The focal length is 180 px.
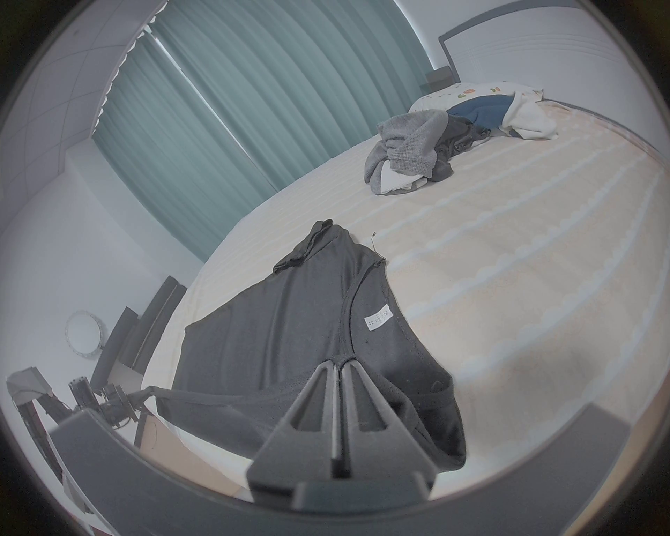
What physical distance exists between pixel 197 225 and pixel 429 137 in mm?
2403

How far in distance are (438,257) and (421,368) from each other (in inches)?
5.38

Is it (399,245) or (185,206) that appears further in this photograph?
(185,206)

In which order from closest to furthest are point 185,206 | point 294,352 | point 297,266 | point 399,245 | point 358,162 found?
point 294,352
point 399,245
point 297,266
point 358,162
point 185,206

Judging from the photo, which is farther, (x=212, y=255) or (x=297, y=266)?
(x=212, y=255)

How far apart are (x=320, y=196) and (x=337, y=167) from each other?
0.303m

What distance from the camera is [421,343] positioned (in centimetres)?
15.4

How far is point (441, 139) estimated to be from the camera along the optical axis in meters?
0.311

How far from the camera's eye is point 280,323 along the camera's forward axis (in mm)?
273

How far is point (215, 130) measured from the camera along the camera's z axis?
117.2cm

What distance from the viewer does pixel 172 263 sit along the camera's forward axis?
179.2 centimetres

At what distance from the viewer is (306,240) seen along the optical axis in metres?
0.375

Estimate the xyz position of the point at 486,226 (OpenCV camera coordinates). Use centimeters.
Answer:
(20.0, -5.4, 19.0)

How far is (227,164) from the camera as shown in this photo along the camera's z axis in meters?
1.393

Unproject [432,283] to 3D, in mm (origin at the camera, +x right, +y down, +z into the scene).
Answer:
(113, 18, 190)

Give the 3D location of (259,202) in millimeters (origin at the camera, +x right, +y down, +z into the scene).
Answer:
(-740, -647, 1652)

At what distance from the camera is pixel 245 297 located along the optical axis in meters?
0.395

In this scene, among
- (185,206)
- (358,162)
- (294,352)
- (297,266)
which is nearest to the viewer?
(294,352)

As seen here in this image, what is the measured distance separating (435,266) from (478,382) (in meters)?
0.135

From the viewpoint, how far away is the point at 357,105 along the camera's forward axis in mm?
1083

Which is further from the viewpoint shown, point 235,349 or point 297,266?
point 297,266

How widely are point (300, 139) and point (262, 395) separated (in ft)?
5.379

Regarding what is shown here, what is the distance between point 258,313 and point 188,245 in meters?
2.494
